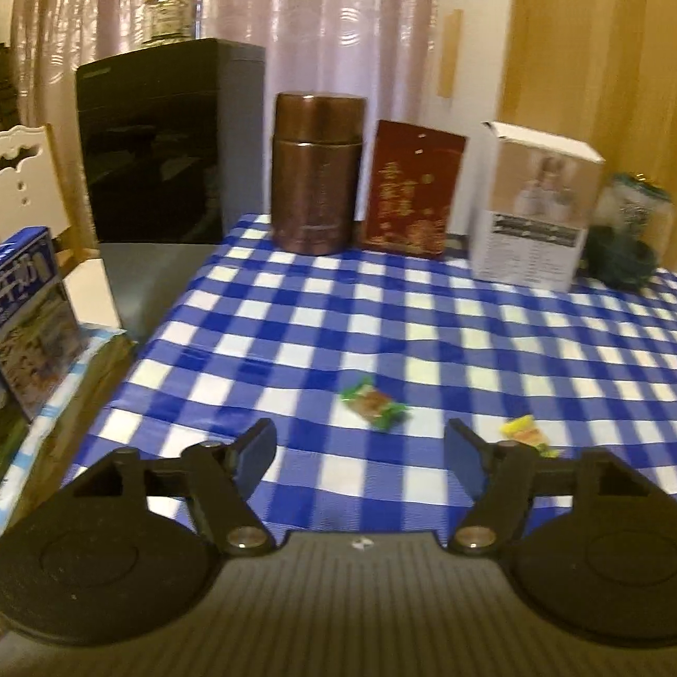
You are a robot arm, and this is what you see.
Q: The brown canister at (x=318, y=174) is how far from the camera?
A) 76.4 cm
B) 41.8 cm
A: B)
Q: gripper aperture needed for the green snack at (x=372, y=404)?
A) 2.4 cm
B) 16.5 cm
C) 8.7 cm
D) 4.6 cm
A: A)
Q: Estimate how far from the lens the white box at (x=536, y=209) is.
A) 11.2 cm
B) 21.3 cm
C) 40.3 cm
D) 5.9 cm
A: C)
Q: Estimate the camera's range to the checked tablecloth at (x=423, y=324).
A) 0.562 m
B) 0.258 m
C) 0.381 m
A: C)
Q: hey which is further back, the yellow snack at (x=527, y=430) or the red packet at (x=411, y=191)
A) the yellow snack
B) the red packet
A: B)
